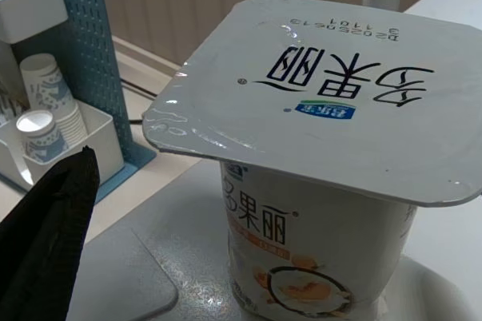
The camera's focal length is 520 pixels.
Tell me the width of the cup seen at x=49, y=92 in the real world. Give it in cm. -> 6.2cm
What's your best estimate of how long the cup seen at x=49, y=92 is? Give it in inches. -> 4.0in
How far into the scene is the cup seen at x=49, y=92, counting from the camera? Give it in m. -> 0.813m
